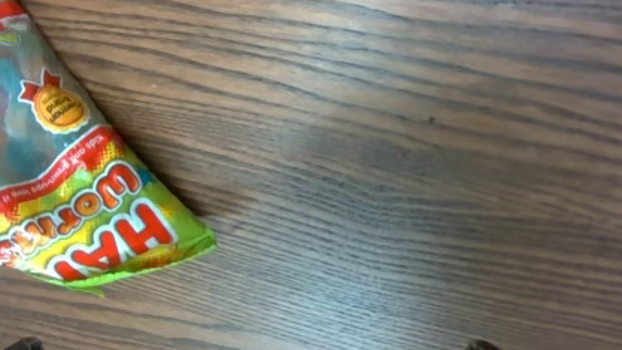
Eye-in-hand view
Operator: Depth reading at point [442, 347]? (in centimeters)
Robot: 22 cm.
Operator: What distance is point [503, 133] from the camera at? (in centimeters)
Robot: 19 cm.
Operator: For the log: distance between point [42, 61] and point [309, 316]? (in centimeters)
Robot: 17 cm.
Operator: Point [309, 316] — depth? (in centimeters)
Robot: 23 cm.
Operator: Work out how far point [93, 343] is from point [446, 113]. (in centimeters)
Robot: 23 cm.
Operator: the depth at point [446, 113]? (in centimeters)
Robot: 19 cm.
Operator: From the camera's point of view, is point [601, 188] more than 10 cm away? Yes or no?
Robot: Yes.
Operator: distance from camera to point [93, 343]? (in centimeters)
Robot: 27 cm.
